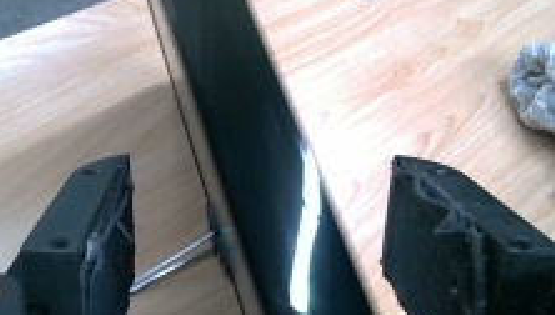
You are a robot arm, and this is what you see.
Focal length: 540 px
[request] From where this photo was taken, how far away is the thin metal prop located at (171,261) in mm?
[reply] About 355 mm
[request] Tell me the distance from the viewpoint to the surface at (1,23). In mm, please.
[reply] About 1192 mm
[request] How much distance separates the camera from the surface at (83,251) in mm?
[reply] About 72 mm
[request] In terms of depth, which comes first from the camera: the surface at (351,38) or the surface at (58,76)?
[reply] The surface at (58,76)
